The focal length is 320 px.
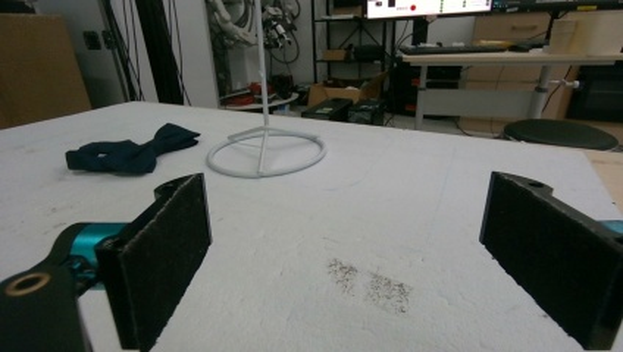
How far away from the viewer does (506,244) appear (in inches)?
3.48

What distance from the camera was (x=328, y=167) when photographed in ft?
1.081

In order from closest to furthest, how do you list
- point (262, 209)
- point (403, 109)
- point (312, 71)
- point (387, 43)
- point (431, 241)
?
point (431, 241) < point (262, 209) < point (403, 109) < point (387, 43) < point (312, 71)

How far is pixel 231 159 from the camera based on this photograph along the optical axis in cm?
36.4

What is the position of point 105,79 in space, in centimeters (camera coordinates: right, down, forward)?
(-136.2, -63.3, 209.5)

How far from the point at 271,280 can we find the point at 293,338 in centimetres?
4.1

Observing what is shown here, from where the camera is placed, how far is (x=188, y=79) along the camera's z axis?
226.7 centimetres

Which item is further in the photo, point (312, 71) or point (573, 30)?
point (312, 71)

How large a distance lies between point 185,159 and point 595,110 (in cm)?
258.0

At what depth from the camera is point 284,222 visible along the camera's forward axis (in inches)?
9.55

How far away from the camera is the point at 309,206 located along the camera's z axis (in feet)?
0.859

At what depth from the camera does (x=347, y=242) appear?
216mm

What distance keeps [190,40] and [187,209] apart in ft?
8.076

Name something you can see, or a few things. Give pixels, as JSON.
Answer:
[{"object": "bow tie", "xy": [132, 154]}]

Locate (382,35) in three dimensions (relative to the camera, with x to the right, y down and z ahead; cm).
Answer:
(64.6, -126.3, 287.5)

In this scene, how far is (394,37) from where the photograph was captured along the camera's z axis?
9.629ft

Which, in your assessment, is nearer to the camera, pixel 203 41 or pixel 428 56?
pixel 428 56

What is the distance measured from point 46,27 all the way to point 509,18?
264.6 centimetres
